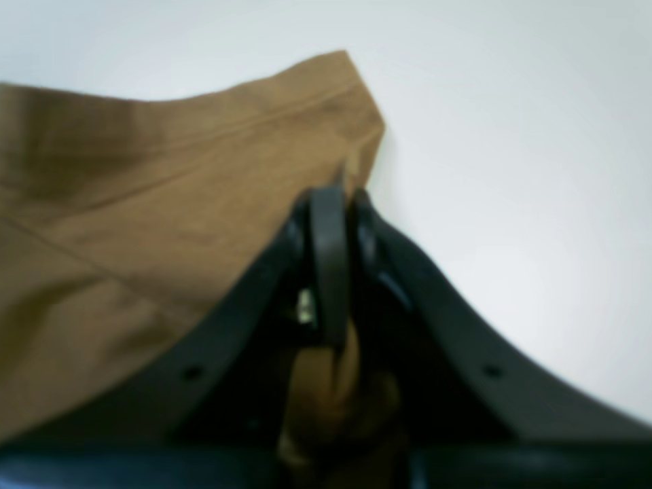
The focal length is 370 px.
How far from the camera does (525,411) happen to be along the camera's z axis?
1.93 inches

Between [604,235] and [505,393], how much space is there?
79 mm

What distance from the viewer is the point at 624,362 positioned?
3.75 inches

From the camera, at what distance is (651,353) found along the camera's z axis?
0.095 meters

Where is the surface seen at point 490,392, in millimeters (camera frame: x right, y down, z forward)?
(24, 21, 52)

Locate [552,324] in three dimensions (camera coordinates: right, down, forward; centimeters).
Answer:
(6.4, 2.3, 10.1)

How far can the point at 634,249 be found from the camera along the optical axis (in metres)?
0.101

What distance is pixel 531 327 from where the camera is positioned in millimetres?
102

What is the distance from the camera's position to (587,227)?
0.346 ft

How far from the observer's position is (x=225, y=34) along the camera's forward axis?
0.139m

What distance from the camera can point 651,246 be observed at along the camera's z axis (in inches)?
3.96

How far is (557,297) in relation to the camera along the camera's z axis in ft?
0.335

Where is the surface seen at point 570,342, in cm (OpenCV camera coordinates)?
(6.8, 2.7, 9.9)
